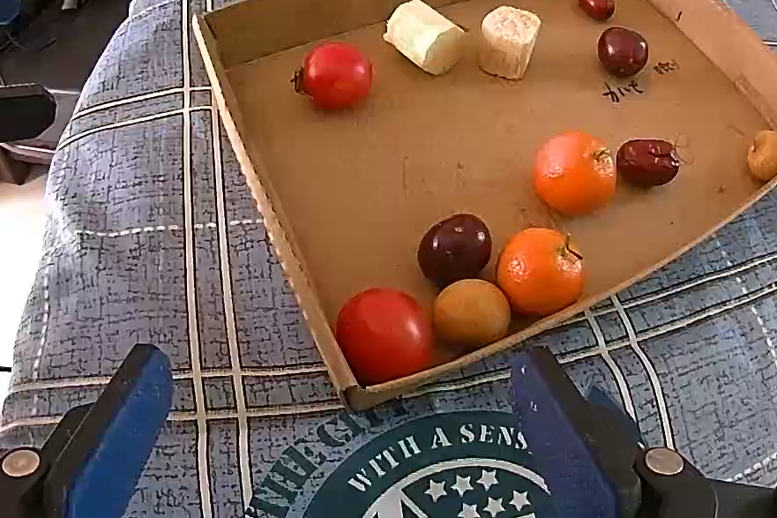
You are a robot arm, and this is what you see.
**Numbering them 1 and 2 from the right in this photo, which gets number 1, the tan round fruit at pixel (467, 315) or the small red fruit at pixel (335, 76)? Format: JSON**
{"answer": "the tan round fruit"}

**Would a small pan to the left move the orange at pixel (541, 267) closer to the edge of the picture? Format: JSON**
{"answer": "yes"}

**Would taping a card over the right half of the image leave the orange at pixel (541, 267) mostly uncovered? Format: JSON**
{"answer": "no"}

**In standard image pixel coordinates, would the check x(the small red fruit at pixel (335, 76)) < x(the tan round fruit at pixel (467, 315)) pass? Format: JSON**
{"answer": "yes"}

